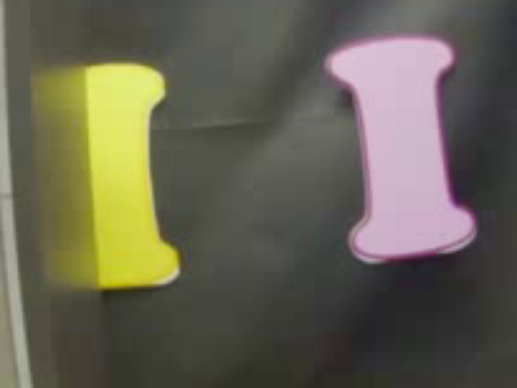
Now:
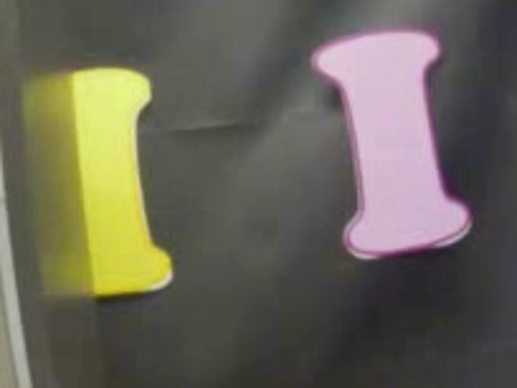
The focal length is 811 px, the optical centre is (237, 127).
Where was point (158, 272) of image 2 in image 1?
[164, 267]
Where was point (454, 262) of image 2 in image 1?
[459, 268]
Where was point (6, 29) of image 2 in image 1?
[19, 25]
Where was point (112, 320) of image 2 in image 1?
[116, 314]
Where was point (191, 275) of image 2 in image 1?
[197, 271]
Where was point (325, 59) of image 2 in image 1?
[339, 63]
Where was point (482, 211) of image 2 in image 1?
[489, 220]
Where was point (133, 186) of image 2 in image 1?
[142, 181]
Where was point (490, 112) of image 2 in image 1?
[502, 122]
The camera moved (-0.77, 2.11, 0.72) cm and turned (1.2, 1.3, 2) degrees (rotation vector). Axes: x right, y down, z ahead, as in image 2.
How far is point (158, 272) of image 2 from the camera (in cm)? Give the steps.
Match in image 1: (164, 267)
Lens distortion: too large to triangulate
Estimated depth ~ 100.3 cm
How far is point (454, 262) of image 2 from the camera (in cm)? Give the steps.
Match in image 1: (459, 268)
Lens distortion: too large to triangulate
Estimated depth ~ 99.3 cm
